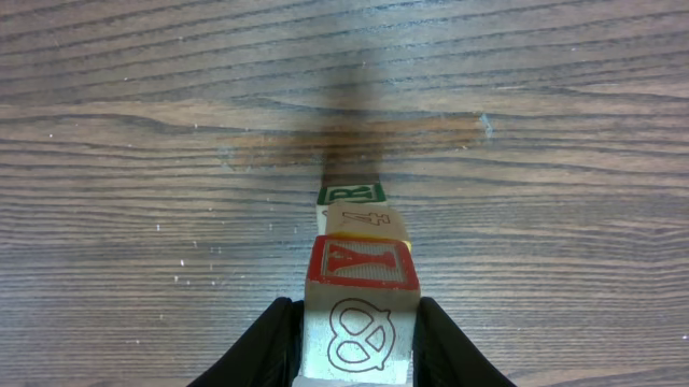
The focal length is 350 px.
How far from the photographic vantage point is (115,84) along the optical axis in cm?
16.0

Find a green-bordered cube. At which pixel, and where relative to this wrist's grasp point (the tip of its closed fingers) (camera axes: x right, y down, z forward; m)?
(352, 194), offset (0.004, -0.034, 0.067)

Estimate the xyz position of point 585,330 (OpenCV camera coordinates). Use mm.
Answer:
(139, 79, 201)

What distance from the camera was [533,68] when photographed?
158 millimetres

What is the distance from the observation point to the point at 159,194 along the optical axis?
0.579 feet

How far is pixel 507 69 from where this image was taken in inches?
6.23

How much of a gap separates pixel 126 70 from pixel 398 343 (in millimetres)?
164

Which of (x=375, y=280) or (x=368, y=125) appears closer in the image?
(x=375, y=280)

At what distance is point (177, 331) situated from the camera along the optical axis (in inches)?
7.93

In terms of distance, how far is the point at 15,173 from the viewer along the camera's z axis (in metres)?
0.173

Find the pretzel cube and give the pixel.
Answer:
(355, 333)

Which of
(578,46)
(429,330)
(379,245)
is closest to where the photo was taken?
(429,330)

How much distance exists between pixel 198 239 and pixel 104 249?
5.2 cm

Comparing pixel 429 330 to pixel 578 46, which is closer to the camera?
pixel 429 330

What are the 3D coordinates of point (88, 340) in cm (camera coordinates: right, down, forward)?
(-15.2, 8.6, 20.3)

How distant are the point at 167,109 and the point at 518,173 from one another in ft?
0.566

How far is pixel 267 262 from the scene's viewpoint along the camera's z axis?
0.188 metres

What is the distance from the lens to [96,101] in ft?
0.534

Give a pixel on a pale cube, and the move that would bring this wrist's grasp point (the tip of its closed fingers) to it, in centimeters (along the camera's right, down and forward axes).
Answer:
(366, 219), offset (0.9, -2.4, 3.9)

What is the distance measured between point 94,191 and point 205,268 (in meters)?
0.067
